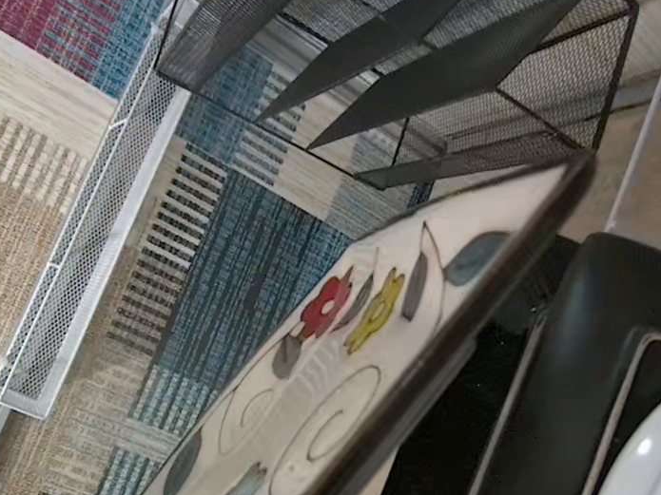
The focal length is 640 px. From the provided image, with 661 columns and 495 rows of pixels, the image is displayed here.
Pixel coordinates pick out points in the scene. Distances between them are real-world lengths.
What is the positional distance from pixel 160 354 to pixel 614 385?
24.32 inches

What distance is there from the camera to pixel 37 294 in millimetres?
698

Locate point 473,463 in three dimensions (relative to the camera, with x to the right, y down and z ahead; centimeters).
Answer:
(6.9, 9.9, 30.6)

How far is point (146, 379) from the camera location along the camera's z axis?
77.2 centimetres

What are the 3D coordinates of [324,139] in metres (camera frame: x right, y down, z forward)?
(-0.008, -0.106, 0.719)

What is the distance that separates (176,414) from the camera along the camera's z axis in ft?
2.578

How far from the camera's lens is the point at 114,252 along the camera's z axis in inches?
27.52

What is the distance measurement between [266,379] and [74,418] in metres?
0.551

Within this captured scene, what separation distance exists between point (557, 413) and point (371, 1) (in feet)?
1.809

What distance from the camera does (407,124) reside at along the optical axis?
0.813m

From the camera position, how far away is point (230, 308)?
82.0 centimetres

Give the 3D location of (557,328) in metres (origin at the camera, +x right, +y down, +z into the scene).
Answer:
(0.096, 0.034, 0.275)

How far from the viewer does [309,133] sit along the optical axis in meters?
0.874

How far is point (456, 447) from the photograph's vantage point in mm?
311

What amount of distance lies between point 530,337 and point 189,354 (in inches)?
22.47

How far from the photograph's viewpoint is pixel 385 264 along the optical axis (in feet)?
0.808
